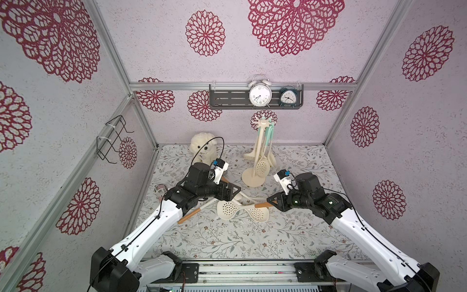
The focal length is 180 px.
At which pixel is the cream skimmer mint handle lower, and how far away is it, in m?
(272, 159), 1.015 m
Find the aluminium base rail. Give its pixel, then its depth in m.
(277, 273), 0.770 m
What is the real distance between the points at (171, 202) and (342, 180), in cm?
104.3
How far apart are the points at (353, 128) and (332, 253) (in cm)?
70.8
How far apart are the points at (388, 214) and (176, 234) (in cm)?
96.0
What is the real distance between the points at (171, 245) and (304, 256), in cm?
60.1
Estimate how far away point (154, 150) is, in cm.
127.7
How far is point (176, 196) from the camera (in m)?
0.539
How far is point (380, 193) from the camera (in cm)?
84.0
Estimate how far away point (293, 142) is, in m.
1.276
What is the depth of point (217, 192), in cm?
66.1
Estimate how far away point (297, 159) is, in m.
1.155
